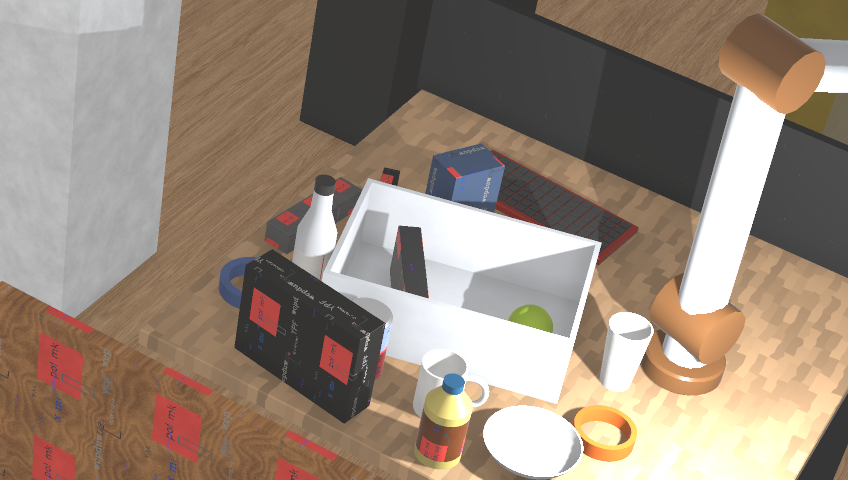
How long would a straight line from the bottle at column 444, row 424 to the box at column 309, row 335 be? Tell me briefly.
~0.23 m
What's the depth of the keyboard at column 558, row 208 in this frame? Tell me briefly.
The depth is 3.15 m.
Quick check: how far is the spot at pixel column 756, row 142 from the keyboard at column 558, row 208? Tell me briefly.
Around 0.62 m.
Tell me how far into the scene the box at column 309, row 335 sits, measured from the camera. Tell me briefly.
Roughly 2.64 m from the viewpoint.
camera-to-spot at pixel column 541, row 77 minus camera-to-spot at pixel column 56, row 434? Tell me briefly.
My estimate is 0.84 m.
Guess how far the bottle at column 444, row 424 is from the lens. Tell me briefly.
2.58 m, roughly.
